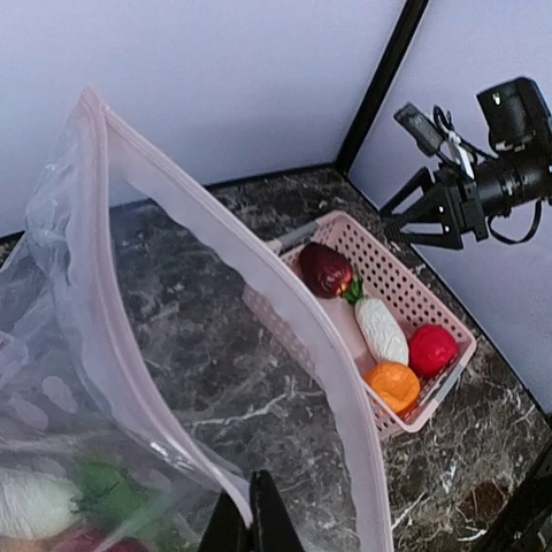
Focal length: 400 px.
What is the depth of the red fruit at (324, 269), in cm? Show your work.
Physical size ≈ 8.7 cm
Endpoints: (306, 245), (342, 293)
Size in the image = √((342 − 306)² + (293 − 245)²) = 60 px
Distance = focal length × physical size / size in the image = 400 × 8.7 / 60 = 58.0 cm
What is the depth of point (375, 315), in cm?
52.8
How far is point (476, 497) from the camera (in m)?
0.425
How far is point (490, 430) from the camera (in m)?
0.499
